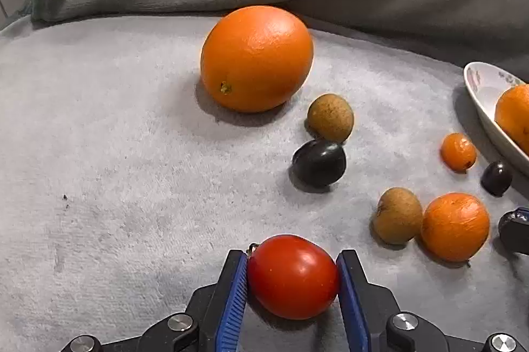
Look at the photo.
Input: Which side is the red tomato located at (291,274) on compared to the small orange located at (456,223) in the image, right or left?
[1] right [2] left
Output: 2
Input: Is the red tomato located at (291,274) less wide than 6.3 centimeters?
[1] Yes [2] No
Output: 1
